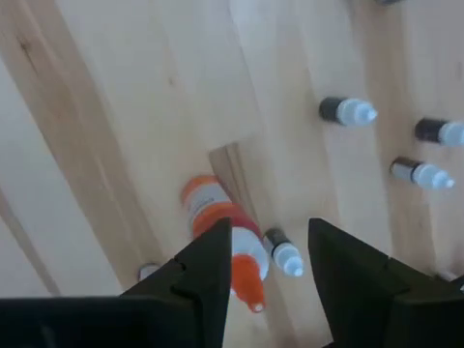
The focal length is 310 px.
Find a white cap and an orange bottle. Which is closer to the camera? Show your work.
White cap: pixel (357, 114), depth: about 19.9 cm
Orange bottle: pixel (206, 201), depth: about 17.4 cm
Depths: 17.4 < 19.9
Closer: orange bottle
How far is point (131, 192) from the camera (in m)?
0.21
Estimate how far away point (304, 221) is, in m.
0.25
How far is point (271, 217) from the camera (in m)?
0.24
